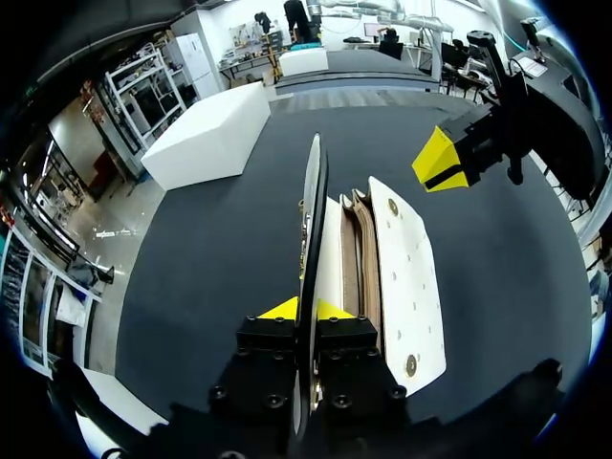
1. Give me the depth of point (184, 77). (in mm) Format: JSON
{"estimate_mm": 2765}
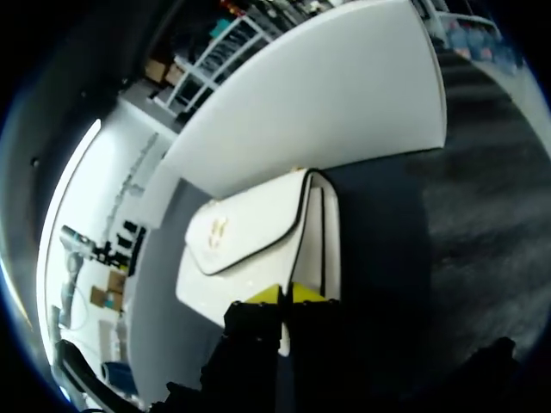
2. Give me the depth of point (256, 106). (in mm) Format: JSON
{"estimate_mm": 156}
